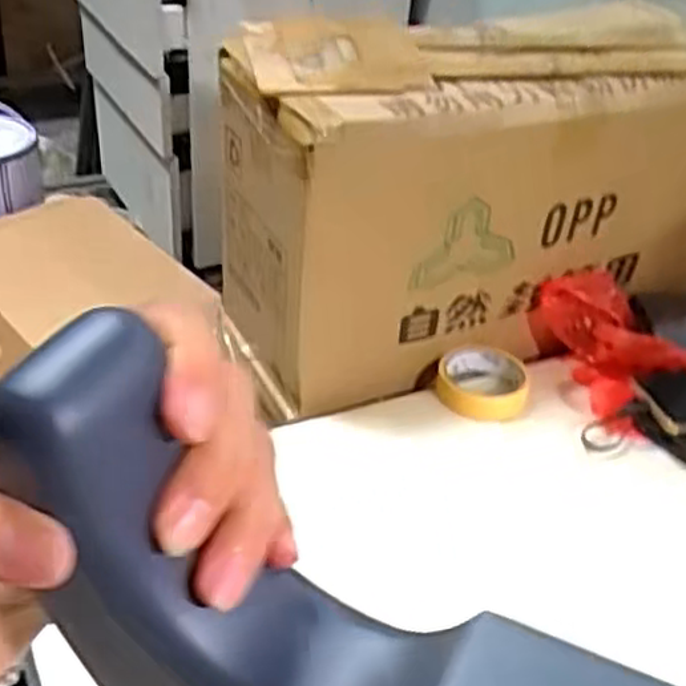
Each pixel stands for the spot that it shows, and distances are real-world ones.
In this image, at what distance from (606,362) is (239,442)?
73.6cm

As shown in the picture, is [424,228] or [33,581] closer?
[33,581]

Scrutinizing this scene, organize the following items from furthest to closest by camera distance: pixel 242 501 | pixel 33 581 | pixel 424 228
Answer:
pixel 424 228, pixel 242 501, pixel 33 581

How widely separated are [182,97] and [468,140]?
0.72m

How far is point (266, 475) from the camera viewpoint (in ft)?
0.73

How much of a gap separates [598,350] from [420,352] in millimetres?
174

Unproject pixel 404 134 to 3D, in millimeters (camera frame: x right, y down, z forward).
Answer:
(49, -165, 725)

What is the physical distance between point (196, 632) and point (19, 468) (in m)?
0.06

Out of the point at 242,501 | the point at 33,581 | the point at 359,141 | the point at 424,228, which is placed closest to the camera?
the point at 33,581

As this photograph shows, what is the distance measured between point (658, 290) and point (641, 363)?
11.7 centimetres

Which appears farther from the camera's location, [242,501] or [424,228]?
[424,228]

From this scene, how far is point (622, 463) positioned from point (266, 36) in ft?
1.65

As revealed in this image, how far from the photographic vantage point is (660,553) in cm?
75.4

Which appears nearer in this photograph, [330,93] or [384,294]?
[330,93]

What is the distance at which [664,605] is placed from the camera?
28.53 inches

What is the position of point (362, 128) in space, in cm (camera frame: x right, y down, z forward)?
(1.5, -16.8, 71.3)

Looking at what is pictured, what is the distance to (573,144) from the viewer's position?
2.627 ft

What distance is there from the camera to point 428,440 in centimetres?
84.4

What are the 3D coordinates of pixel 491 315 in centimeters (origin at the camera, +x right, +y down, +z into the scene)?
(14.6, -2.6, 89.0)

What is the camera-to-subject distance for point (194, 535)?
207 mm

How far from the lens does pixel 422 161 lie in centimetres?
74.6

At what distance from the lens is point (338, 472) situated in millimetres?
832

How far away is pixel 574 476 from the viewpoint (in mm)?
808
